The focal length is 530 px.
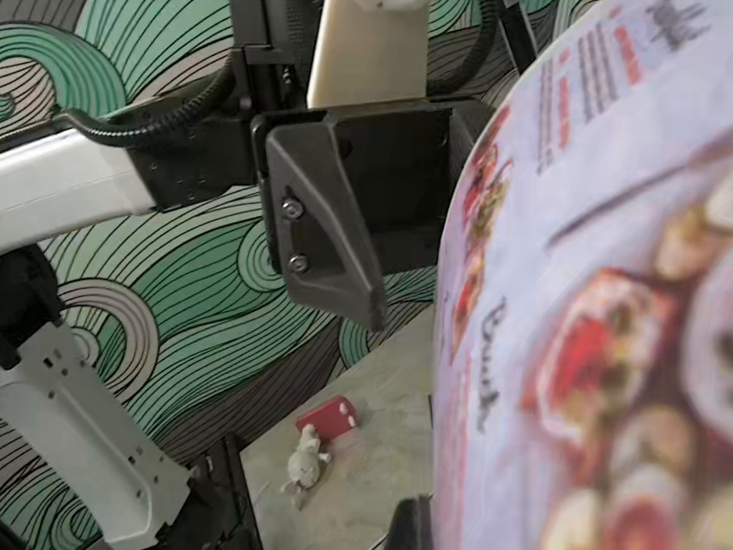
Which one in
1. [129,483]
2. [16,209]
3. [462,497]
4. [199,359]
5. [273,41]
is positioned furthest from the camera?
[199,359]

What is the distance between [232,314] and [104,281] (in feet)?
0.57

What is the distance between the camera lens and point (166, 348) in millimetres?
815

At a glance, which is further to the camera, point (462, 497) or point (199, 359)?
point (199, 359)

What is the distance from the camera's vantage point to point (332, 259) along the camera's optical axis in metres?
0.20

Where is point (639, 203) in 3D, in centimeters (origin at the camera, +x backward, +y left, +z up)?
(-5.9, -3.3, 0.8)

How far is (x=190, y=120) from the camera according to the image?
11.35 inches

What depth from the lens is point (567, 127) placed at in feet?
0.25

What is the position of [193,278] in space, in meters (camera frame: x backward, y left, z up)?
(-0.798, 0.243, -0.001)

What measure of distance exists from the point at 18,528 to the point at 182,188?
0.70 meters

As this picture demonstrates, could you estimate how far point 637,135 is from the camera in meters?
0.06

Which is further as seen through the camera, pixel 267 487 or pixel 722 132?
pixel 267 487

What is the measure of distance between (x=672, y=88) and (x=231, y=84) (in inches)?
10.26

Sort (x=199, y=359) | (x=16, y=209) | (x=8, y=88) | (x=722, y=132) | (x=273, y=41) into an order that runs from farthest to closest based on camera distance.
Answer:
(x=199, y=359)
(x=8, y=88)
(x=16, y=209)
(x=273, y=41)
(x=722, y=132)

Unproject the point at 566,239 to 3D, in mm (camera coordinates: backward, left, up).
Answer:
(-68, -27, 5)

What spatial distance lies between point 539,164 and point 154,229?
752 millimetres

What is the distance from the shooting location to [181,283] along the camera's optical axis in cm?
79.5

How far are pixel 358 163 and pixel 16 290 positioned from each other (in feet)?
1.11

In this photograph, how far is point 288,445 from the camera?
0.76m

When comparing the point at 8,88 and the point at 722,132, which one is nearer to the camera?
the point at 722,132

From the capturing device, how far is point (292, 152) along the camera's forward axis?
0.19 m

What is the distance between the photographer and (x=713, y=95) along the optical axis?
2.21 inches

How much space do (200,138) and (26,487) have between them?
0.69 metres
